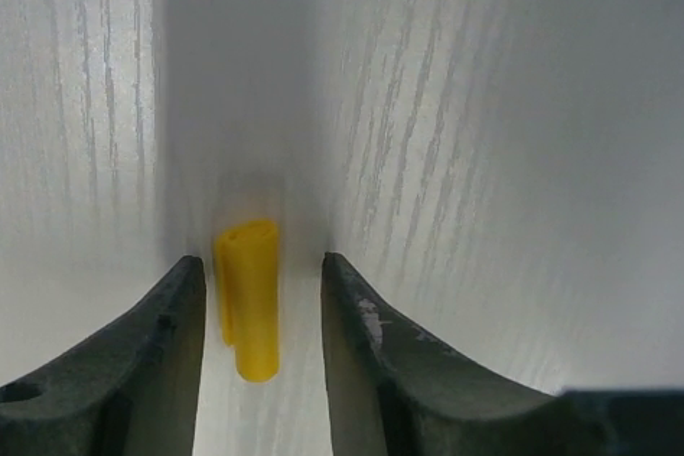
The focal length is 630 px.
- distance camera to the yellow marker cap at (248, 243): 5.6 inches.
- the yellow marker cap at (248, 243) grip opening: 0.6 inches.
